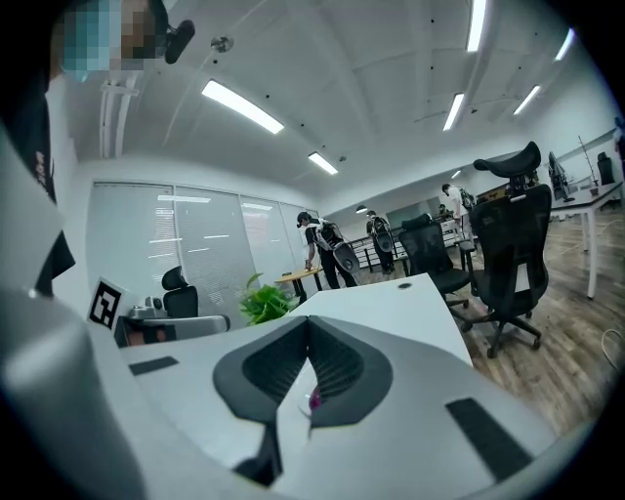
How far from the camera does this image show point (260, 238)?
9.102 ft

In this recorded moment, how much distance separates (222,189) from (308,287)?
2.624 meters

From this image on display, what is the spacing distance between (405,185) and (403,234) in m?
2.960

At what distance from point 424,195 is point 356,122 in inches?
113.36

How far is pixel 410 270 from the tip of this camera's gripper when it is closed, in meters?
1.752

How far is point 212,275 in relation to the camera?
188.5 cm

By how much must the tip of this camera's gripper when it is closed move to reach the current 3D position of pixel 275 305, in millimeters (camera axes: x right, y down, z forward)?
(-93, 110, 286)

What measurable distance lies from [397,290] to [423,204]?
15.457ft

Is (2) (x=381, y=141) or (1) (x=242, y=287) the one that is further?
(2) (x=381, y=141)

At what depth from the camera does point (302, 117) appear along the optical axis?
2.487 metres

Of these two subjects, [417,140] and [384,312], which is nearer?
[384,312]

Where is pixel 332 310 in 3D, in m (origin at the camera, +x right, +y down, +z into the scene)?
(0.084, 0.251, 0.557)

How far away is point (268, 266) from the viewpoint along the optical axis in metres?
2.742

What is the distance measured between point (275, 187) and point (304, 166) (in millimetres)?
1160

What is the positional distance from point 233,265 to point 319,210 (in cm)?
360.2

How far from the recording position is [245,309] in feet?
1.350

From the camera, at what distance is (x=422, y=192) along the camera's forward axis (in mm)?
3709

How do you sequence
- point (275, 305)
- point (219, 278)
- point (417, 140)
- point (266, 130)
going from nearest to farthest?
point (275, 305) → point (219, 278) → point (266, 130) → point (417, 140)

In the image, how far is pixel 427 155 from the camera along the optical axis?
119.44 inches

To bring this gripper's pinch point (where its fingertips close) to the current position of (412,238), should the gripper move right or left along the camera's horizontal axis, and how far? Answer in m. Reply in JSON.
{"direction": "right", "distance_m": 1.150}

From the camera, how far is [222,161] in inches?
96.44

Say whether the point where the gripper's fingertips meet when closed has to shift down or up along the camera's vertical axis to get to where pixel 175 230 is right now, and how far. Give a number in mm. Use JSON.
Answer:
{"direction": "up", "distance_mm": 277}

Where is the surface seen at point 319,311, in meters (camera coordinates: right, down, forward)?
(0.034, 0.266, 0.582)

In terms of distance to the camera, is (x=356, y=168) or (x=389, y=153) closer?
(x=389, y=153)

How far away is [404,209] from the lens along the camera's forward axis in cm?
409.3

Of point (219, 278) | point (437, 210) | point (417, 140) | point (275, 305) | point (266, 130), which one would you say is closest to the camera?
point (275, 305)

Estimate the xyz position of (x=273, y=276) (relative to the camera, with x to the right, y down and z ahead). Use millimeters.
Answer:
(-733, 579, 2787)
